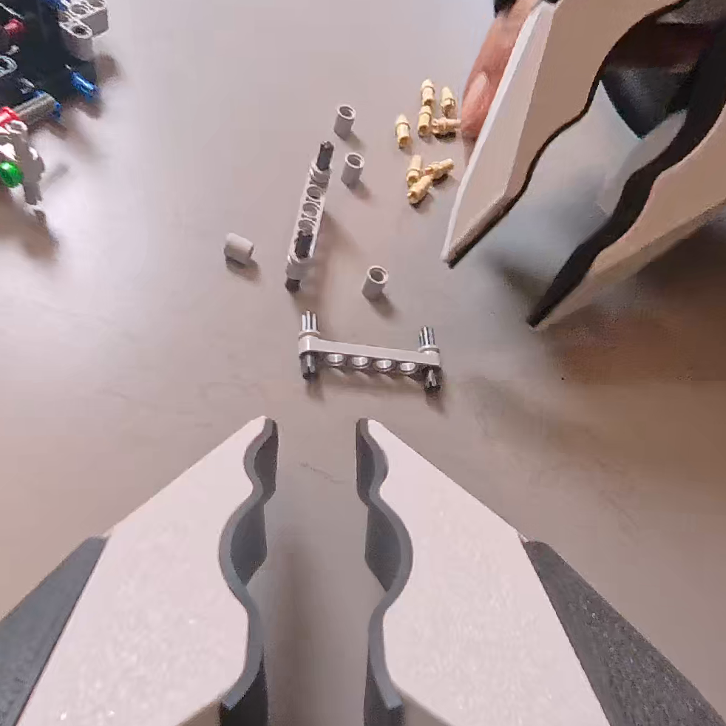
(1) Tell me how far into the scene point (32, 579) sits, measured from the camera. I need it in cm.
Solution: 13.1 cm
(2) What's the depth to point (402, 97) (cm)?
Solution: 28.4 cm
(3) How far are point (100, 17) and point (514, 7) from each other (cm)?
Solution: 14.0 cm
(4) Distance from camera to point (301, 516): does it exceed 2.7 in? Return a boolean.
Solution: True
